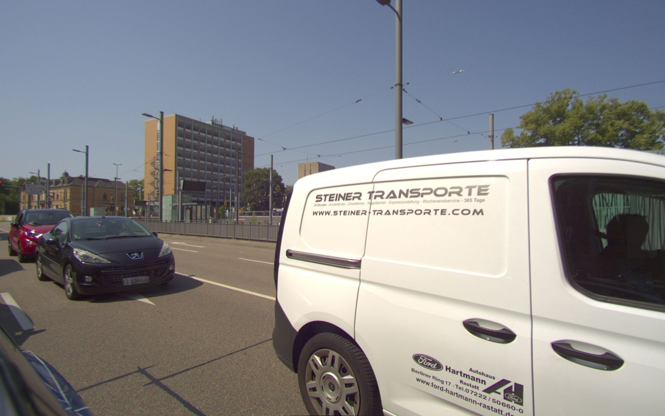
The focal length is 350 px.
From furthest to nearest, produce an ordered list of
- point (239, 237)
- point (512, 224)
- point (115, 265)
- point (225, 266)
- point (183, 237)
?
point (183, 237) → point (239, 237) → point (225, 266) → point (115, 265) → point (512, 224)

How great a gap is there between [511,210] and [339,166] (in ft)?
4.28

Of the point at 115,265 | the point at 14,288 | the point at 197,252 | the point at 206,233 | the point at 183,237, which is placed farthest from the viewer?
the point at 183,237

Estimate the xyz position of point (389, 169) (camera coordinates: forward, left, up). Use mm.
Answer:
(2163, -386, 226)

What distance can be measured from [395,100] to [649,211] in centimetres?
134

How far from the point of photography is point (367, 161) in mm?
2331

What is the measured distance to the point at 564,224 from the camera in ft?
4.67

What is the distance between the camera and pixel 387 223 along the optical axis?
2.11 m

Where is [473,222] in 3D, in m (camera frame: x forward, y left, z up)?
(1.64, -0.69, -0.07)

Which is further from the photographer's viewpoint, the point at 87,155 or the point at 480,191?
the point at 87,155

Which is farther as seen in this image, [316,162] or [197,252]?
[197,252]

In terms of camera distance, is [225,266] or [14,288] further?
[225,266]

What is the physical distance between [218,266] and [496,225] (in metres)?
9.22

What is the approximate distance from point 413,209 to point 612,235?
86 centimetres

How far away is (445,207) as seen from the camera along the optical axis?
1792 millimetres

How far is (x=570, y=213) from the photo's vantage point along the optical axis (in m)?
1.49

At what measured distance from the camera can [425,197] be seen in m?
1.89

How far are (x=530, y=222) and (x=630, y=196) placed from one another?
0.35 metres

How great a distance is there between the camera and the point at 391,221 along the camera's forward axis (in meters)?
1.95

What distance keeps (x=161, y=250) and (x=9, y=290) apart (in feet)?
10.2

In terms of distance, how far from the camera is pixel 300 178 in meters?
2.72

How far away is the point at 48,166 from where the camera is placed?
171 ft

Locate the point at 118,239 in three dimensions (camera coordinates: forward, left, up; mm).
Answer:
(6561, 3972, -592)
